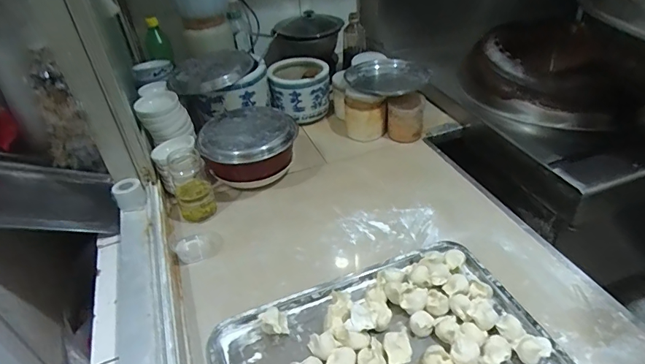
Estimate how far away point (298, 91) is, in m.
1.039
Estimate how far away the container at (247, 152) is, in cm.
87.7
